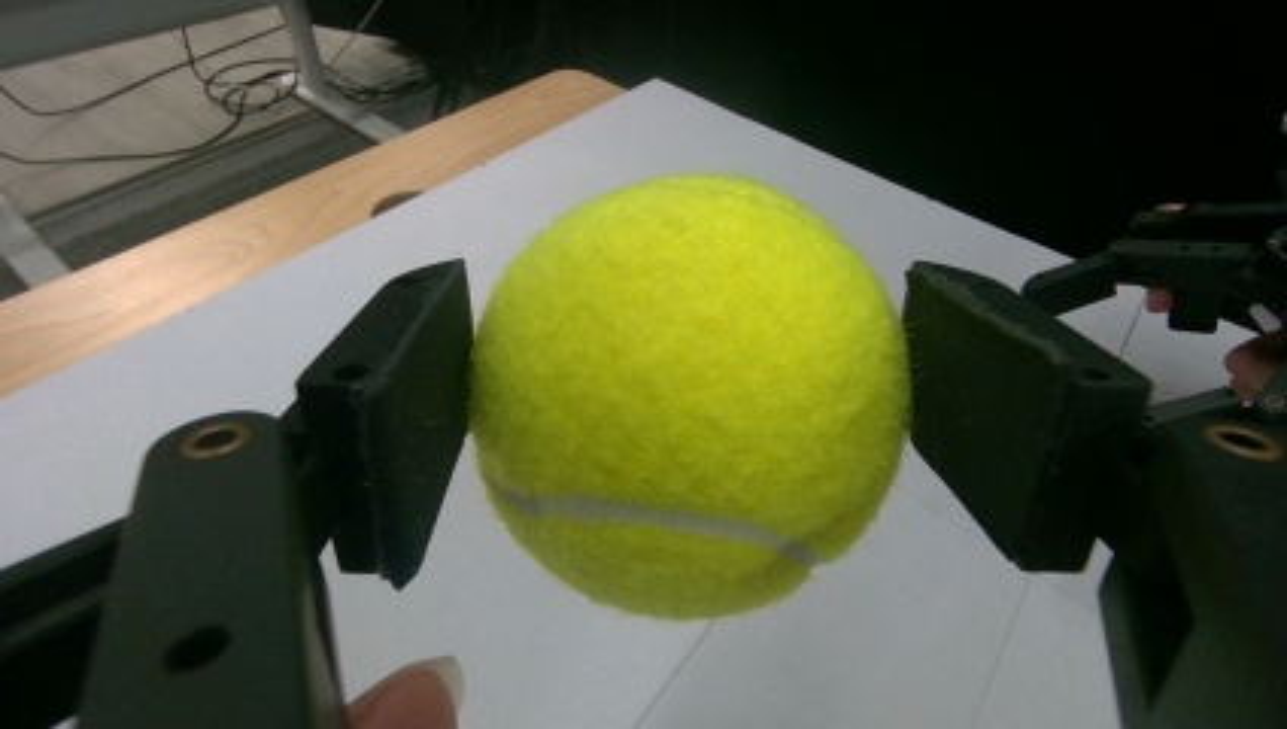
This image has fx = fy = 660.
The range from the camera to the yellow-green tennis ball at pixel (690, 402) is 2.7 inches.
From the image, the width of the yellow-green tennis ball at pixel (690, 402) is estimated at 2.2 inches.
